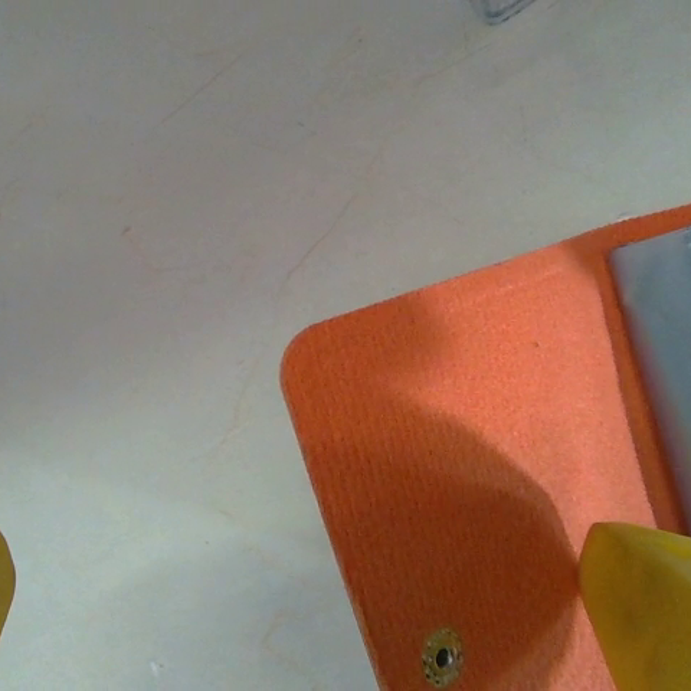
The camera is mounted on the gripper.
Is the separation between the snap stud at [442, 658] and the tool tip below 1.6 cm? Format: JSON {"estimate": false}
